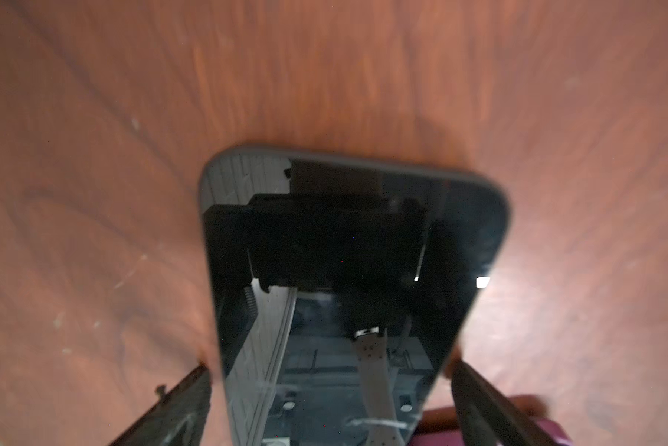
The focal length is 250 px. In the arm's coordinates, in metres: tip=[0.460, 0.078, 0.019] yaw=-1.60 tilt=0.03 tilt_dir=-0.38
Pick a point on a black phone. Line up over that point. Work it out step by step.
Black phone: at (349, 239)
Going straight down, the gripper lands at: (333, 370)
Offset right in the picture ≈ 0.004 m
Offset up in the picture ≈ 0.054 m
Picture right, in the arm's axes = (cos(yaw), sin(yaw)) = (cos(-1.60), sin(-1.60)) = (-0.029, -1.000)
Picture up, in the arm's axes = (-sin(yaw), cos(yaw)) = (1.000, -0.029)
Move = offset right * picture right + offset up * picture up = 0.004 * (-0.029, -1.000) + 0.054 * (1.000, -0.029) = (0.054, -0.006) m
Target = tip + move = (0.460, 0.078) + (0.054, -0.006) = (0.514, 0.072) m
Length of the move = sqrt(0.054^2 + (-0.006)^2) = 0.054 m
Already lined up (within 0.02 m)? 0.054 >= 0.02, so no
